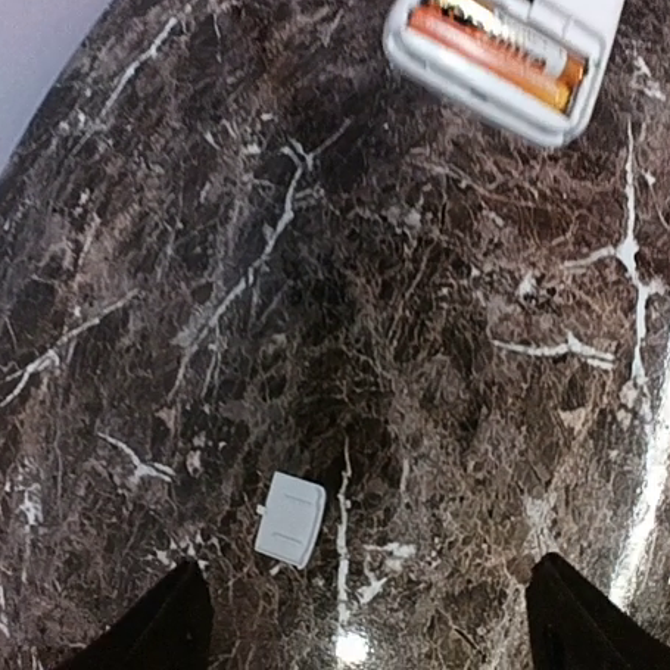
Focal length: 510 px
[request] Left/right offset of the orange-red battery at (470, 43) with respect to the end effector in centimeters? No need to be exact.
[reply] right by 2 centimetres
[request] My camera shows the orange-red battery at (470, 43); should I move up or down in this frame to point straight at it?
[reply] up
[request] What forward distance along the gripper's axis separates the fingertips from the orange-red battery at (470, 43) in centimeters? No need to be exact.
[reply] 6 centimetres
